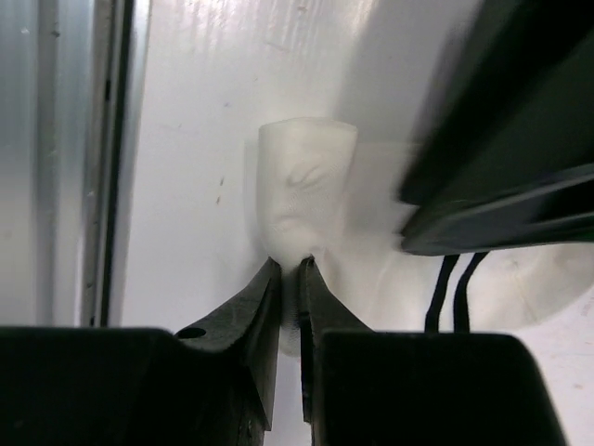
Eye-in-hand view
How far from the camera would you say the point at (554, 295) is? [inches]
6.7 in
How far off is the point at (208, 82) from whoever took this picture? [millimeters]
131 mm
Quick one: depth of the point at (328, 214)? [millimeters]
144 mm
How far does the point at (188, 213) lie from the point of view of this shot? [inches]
5.8 in
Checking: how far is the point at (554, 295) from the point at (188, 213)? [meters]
0.172 m
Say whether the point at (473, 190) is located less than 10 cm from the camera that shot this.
yes
